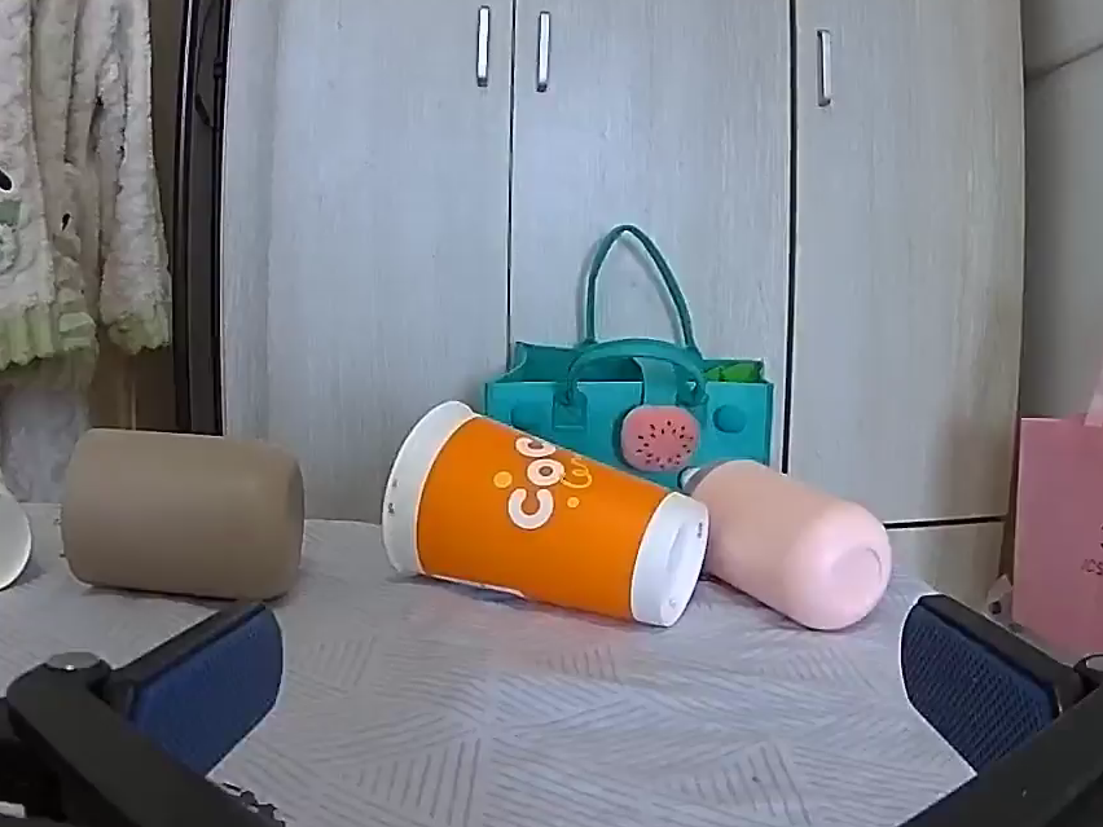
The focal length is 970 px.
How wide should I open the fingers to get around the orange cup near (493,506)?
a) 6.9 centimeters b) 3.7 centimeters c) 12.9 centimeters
a
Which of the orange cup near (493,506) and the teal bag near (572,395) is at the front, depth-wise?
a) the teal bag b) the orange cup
b
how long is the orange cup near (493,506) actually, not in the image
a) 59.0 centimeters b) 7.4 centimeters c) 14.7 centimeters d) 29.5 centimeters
c
